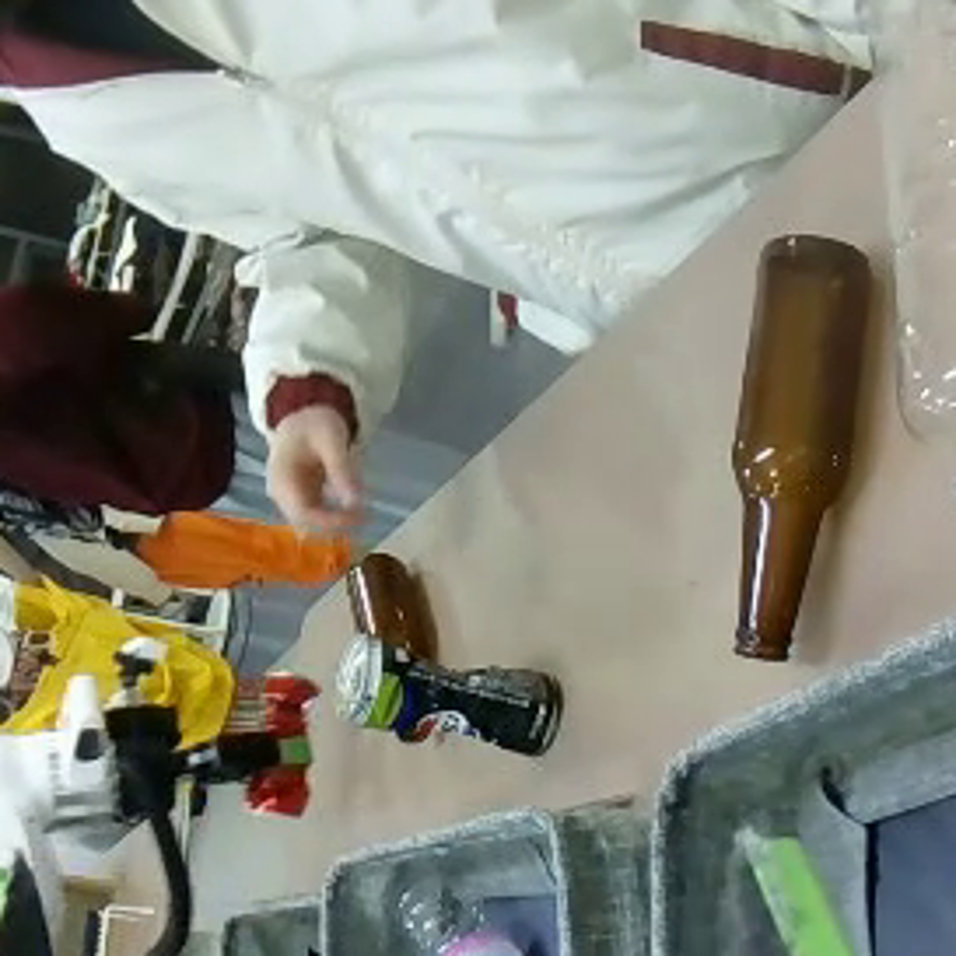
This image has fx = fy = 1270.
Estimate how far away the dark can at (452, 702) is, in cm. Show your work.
True size: about 13.9 cm
Endpoints: (337, 679), (557, 723)
Apparent size = sqrt((557 - 337)^2 + (723 - 679)^2) = 224 px
Distance = focal length * true size / apparent size = 1270 * 13.9 / 224 = 78.8 cm
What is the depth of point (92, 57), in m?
0.766
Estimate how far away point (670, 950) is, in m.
0.482
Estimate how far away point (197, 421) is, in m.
2.207
